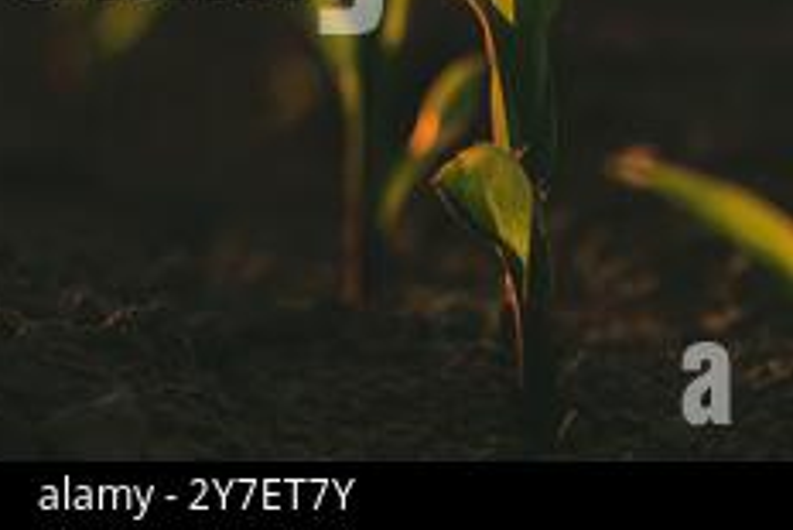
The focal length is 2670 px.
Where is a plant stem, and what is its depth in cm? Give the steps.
Position in the image: (353, 206)
Edges: (353, 100), (353, 306)
Size in pixels = 306 - 100 = 206 px
True size: about 5.3 cm
Distance from the camera = focal length * true size / size in pixels = 2670 * 5.3 / 206 = 68.7 cm
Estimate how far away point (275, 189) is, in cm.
83.6
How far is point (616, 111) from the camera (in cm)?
87.5
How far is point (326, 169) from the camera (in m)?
0.861
